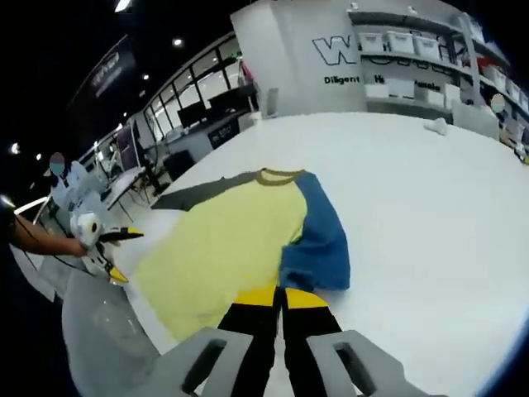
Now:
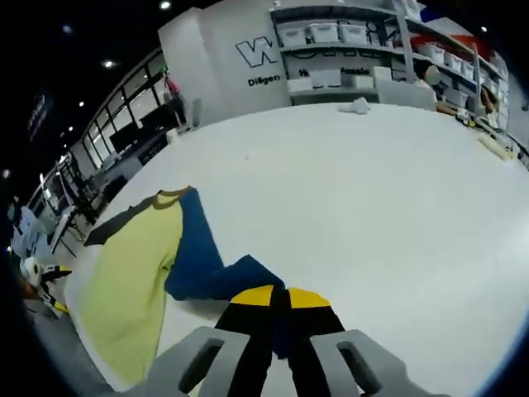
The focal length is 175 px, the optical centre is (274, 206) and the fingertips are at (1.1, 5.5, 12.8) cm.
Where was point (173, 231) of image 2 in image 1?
[294, 210]
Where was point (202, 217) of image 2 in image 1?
[326, 202]
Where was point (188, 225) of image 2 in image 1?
[313, 205]
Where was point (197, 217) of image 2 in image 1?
[321, 200]
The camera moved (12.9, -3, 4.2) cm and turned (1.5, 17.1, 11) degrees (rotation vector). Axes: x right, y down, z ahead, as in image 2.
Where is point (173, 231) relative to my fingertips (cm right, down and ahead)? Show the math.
Match in image 1: (294, 210)
Lens distortion: too large to triangulate
Depth ~ 28.6 cm
Right of the camera ~ -18.7 cm
Down from the camera ~ 4.6 cm
Offset = (right, down, depth) - fingertips = (-18.7, 4.6, 28.6) - (1.1, 5.5, 12.8) = (-19.8, -0.9, 15.8) cm
Would the fingertips close on that exact spot? no
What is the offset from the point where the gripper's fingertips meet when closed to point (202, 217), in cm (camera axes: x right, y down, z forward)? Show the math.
Match in image 1: (326, 202)
Lens distortion: too large to triangulate
Depth ~ 29.0 cm
Right of the camera ~ -12.7 cm
Down from the camera ~ 2.0 cm
Offset = (right, down, depth) - fingertips = (-12.7, 2.0, 29.0) - (1.1, 5.5, 12.8) = (-13.8, -3.5, 16.2) cm
Would the fingertips close on that exact spot? no
